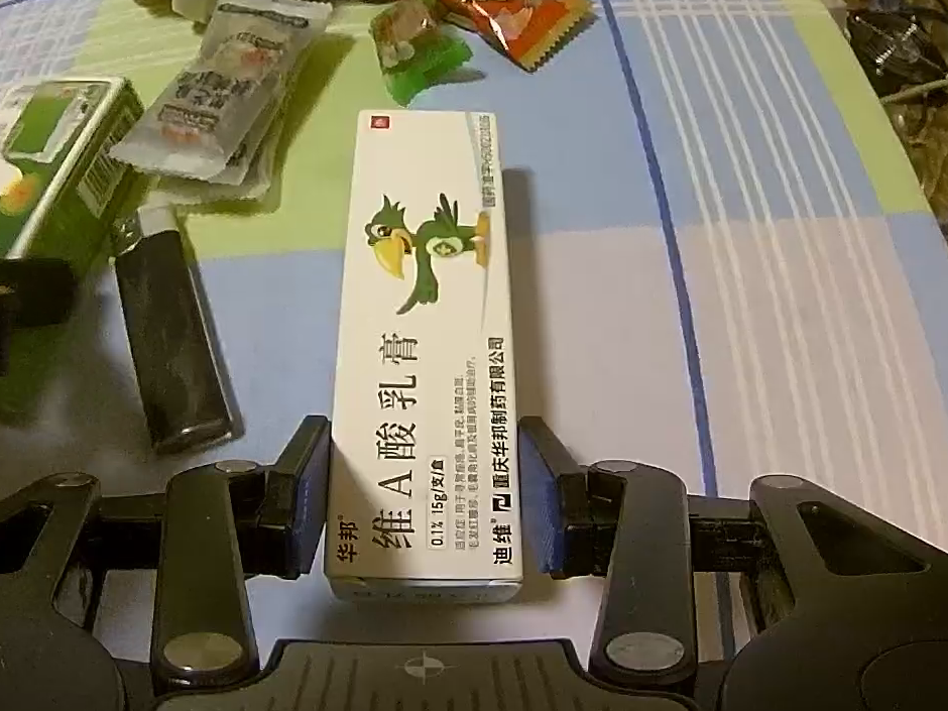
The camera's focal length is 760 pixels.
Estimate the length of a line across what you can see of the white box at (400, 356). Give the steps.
Actual span: about 3.5 cm
Endpoints: (337, 356), (512, 356)
Apparent span = 512 - 337 = 175 px
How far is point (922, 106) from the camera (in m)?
0.641
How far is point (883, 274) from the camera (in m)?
0.195
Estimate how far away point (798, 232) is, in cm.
20.7
